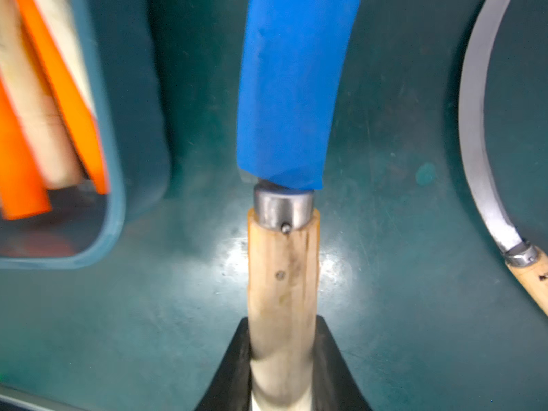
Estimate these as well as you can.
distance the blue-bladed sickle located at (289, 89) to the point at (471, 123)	0.148 meters
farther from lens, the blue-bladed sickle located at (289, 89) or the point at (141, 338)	the point at (141, 338)
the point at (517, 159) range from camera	0.148 meters
